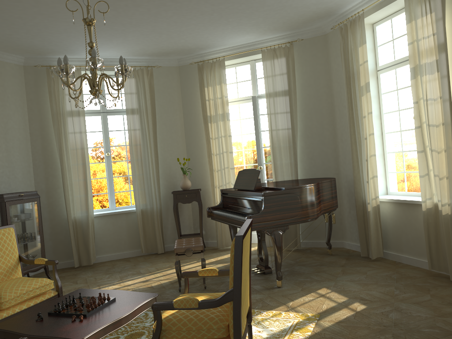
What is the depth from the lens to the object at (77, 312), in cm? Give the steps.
Edges: (48, 315), (115, 300)
Real span across the view ≈ 54.3 cm
Span in pixels = sqrt((115 - 48)^2 + (315 - 300)^2) = 69 px
Focal length ≈ 390 px
Distance from the camera = focal length * real span / span in pixels = 390 * 54.3 / 69 = 306.9 cm
